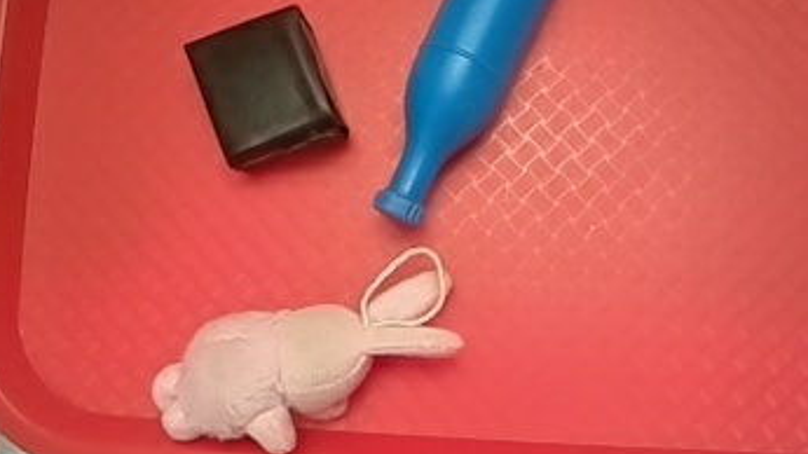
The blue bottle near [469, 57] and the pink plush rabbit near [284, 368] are 12 centimeters apart.
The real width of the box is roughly 4 centimeters.
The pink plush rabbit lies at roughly 26 centimeters from the camera.
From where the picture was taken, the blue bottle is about 27 centimeters away.
